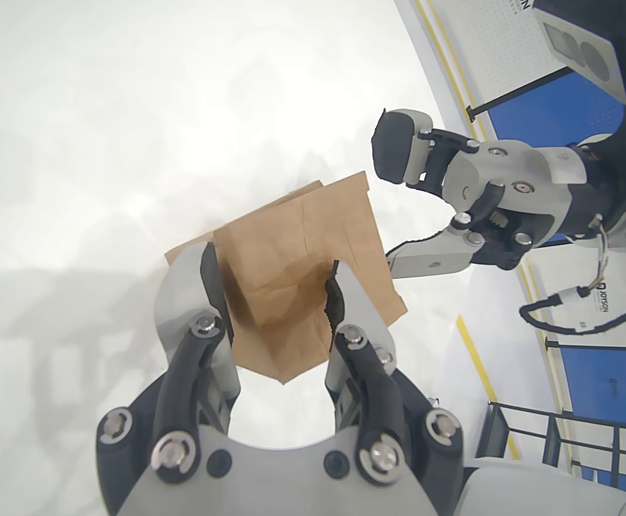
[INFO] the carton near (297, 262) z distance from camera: 12.9 centimetres
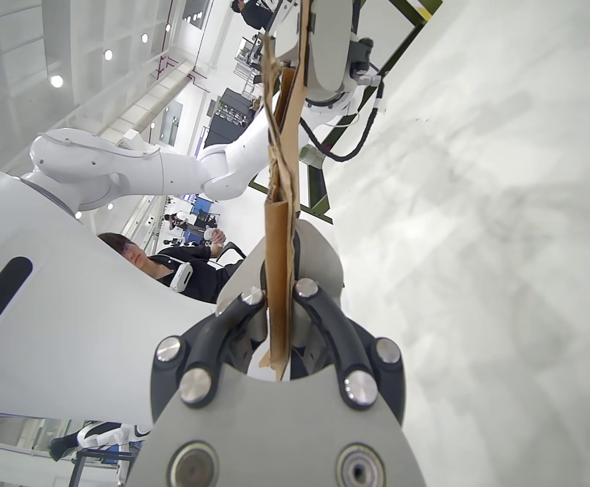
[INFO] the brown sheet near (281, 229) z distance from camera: 8.1 centimetres
